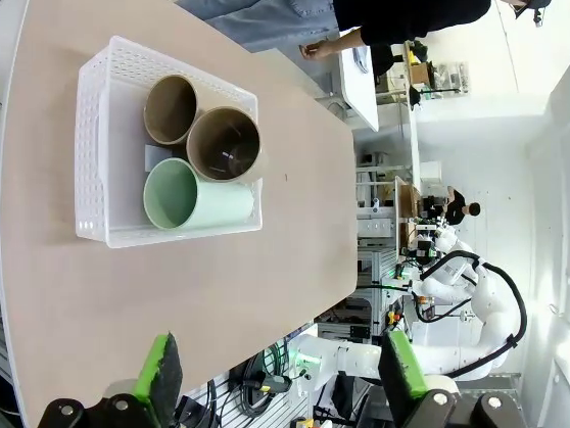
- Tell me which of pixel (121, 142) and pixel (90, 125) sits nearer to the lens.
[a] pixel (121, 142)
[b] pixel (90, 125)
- [b] pixel (90, 125)
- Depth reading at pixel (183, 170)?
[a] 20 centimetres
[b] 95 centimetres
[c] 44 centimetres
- [c] 44 centimetres
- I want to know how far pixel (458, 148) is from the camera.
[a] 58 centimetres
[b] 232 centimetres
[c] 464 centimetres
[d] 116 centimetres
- [c] 464 centimetres
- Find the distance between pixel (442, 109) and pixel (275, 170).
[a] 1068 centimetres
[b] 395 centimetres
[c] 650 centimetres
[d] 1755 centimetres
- [b] 395 centimetres
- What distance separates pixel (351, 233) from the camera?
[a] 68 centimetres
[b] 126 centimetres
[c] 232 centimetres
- [b] 126 centimetres
